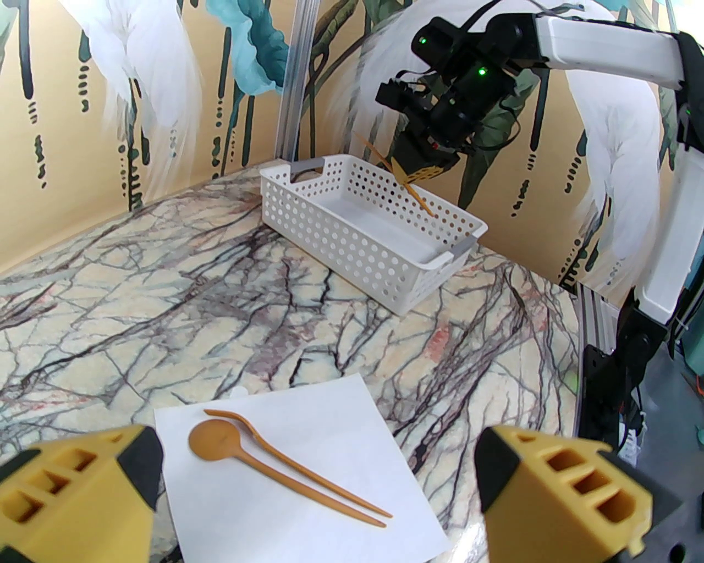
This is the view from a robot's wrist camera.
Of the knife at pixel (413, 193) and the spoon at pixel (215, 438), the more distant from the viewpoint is the knife.
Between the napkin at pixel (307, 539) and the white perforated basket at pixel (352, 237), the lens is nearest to the napkin.
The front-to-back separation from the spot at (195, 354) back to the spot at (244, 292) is 3.4 inches.
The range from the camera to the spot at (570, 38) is 9.7 inches.
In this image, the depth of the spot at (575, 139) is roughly 19.8 inches.
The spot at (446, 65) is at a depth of 14.0 inches.
